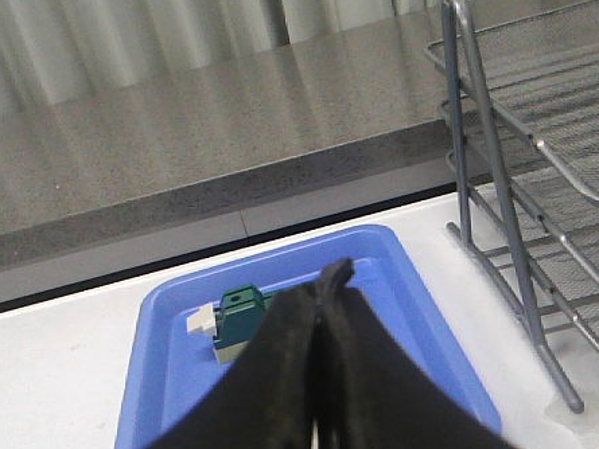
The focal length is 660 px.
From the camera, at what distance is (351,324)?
10.3 centimetres

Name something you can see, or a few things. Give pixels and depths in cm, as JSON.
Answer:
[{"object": "blue tray", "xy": [155, 358], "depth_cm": 59.3}, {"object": "green component", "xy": [241, 317], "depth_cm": 57.2}, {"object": "rack", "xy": [531, 292], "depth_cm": 48.8}]

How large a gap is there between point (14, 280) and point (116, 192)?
150 millimetres

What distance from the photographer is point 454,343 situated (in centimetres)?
49.6

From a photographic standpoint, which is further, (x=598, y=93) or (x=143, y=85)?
(x=143, y=85)

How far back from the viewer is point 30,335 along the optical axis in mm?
715

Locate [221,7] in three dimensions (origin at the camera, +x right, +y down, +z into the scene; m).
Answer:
(-0.139, -0.386, 1.157)

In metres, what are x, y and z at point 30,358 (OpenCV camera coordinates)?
(-0.267, 0.132, 0.677)

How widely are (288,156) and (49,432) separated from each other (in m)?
0.355

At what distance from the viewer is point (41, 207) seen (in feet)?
2.551

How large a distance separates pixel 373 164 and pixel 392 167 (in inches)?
0.88

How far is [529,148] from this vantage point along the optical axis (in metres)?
0.411

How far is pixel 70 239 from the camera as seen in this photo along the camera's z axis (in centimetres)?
74.8

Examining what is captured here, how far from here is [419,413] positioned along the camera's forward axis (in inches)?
3.11

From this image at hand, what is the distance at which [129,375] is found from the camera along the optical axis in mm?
563

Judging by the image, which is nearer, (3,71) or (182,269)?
(182,269)

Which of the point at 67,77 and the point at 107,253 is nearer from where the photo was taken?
the point at 107,253

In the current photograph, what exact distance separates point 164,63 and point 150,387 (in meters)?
0.783
